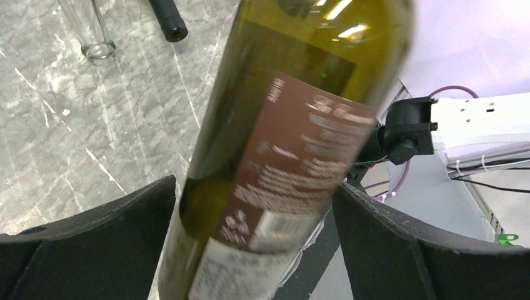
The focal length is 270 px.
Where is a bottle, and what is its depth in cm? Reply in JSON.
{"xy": [315, 54], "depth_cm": 8.9}
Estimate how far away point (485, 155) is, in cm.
63.5
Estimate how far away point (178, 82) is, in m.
0.36
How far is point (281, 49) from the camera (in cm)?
8.9
